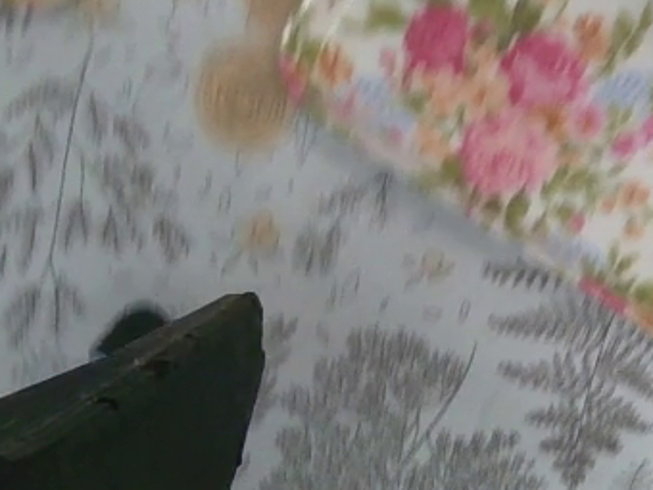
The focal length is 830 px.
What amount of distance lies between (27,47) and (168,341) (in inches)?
9.91

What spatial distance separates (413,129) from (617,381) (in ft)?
0.391

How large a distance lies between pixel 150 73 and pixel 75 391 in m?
0.241

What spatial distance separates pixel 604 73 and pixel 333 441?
17.0 cm

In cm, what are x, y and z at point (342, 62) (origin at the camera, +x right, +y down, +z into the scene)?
(0.7, -6.7, 30.8)

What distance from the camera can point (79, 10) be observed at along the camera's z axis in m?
0.336

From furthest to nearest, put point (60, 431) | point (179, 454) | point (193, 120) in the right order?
point (193, 120) → point (179, 454) → point (60, 431)

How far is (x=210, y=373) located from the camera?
13.2cm

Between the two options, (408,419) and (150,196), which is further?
(150,196)

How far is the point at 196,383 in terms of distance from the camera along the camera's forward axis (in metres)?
0.127

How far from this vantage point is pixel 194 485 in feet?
0.417

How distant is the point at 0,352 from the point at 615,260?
0.237 m

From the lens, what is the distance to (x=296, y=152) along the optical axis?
31.7cm

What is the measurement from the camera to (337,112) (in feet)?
1.020

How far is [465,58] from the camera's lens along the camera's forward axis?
11.67 inches

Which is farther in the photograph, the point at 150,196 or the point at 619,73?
the point at 150,196

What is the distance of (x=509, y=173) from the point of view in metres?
0.295

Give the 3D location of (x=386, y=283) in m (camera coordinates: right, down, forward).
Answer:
(0.023, 0.014, 0.311)

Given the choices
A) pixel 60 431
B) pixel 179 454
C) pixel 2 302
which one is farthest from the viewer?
pixel 2 302

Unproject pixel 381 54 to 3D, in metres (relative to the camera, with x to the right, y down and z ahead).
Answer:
(0.021, -0.070, 0.304)

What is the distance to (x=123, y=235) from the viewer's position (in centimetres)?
33.7

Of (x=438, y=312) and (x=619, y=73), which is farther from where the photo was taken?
(x=438, y=312)

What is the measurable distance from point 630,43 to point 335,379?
0.166 m
